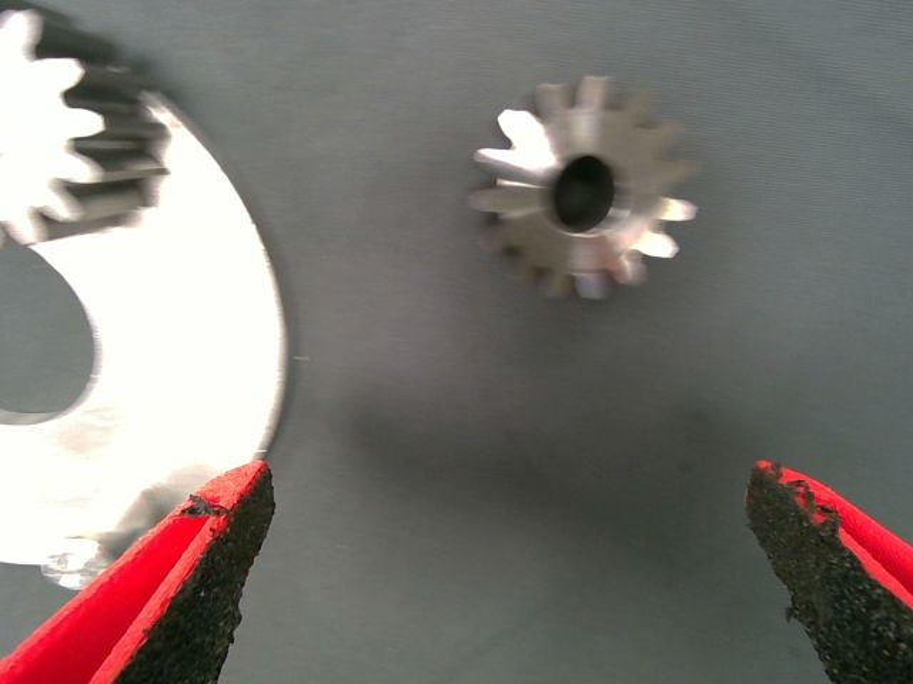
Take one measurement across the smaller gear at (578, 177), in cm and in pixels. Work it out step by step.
True size ≈ 3.5 cm
Endpoints: (527, 111), (641, 256)
Size in pixels = sqrt((641 - 527)^2 + (256 - 111)^2) = 184 px
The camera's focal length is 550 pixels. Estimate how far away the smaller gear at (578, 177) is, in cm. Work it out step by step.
Depth = focal length * true size / size in pixels = 550 * 3.5 / 184 = 10.5 cm
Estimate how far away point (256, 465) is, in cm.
9.4
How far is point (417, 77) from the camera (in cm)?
11.6
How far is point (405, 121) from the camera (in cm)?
11.9
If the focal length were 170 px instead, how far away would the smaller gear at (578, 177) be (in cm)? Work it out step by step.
Depth = focal length * true size / size in pixels = 170 * 3.5 / 184 = 3.2 cm
